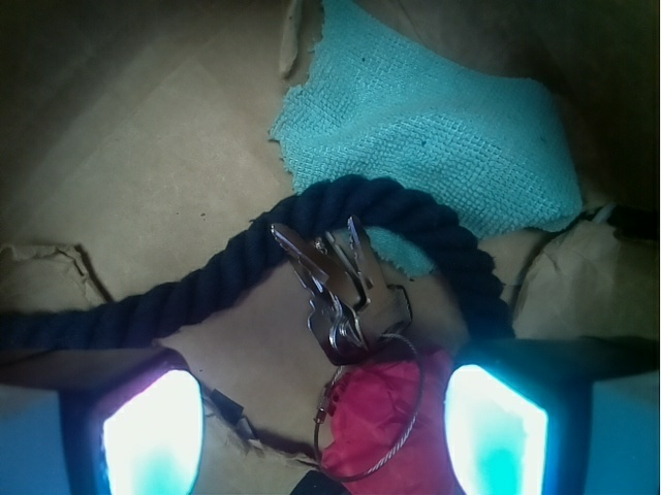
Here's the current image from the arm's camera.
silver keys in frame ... yes
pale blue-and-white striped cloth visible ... no
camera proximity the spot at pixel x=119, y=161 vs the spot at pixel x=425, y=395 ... the spot at pixel x=425, y=395
